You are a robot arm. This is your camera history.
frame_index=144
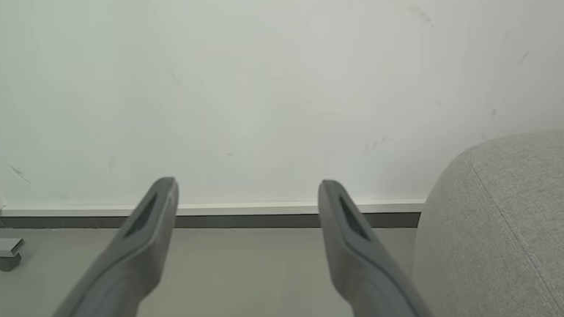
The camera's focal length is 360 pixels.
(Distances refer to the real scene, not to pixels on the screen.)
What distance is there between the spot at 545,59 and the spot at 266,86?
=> 0.446 metres.
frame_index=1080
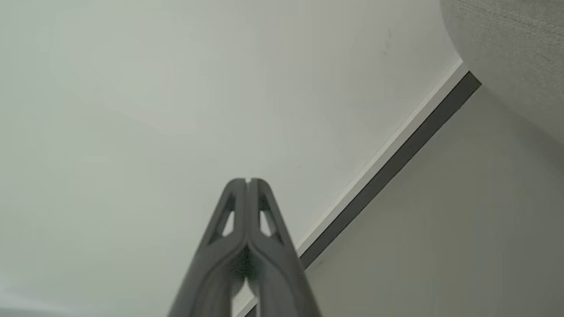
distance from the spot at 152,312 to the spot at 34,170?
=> 0.512 metres.
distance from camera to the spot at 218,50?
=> 0.603 metres.
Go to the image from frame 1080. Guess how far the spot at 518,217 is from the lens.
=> 0.545 metres.
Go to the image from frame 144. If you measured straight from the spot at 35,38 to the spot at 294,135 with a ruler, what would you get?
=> 0.528 metres.
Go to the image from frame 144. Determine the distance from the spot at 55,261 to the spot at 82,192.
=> 0.175 metres.
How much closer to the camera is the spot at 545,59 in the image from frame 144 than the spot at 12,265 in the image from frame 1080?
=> 0.222 metres.
